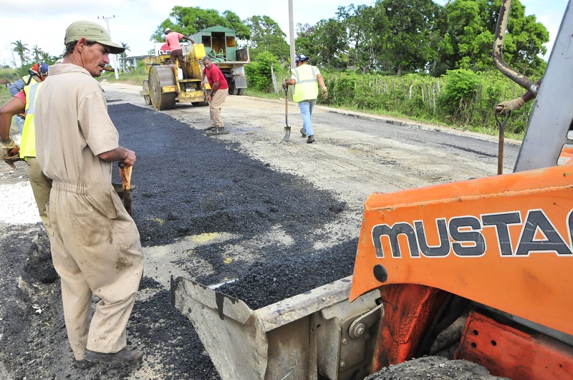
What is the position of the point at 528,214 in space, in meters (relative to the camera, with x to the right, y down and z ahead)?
(0.62, 0.06, 1.11)

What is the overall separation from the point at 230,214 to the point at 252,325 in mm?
3080

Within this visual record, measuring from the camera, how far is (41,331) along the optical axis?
9.64 ft

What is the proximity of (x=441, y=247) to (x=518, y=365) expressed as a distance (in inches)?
18.2

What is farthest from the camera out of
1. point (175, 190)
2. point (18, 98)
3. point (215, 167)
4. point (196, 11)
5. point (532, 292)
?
point (196, 11)

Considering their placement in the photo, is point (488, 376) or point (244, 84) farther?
point (244, 84)

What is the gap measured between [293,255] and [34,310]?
2037 millimetres

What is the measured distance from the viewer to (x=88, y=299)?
2508 millimetres

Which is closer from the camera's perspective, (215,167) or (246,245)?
(246,245)

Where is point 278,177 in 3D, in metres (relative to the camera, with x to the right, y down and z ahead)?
(-0.12, -0.17, 6.20)

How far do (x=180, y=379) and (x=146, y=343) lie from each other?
1.40 feet

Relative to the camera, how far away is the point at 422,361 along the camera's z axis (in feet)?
4.85

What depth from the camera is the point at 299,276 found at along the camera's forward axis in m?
3.37

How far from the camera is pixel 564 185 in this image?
3.42 feet

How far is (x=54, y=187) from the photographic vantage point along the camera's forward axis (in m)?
2.31

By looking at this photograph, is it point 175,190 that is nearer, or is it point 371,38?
point 175,190

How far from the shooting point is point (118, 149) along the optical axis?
2.32 metres

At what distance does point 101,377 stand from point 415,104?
1236 centimetres

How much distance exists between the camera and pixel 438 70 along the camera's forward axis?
123 ft

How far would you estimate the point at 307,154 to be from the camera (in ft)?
25.1

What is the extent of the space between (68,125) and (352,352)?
1.76 metres

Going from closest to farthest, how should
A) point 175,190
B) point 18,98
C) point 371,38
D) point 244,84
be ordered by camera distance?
point 18,98
point 175,190
point 244,84
point 371,38

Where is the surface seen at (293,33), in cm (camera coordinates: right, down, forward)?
(25, -578, 1612)
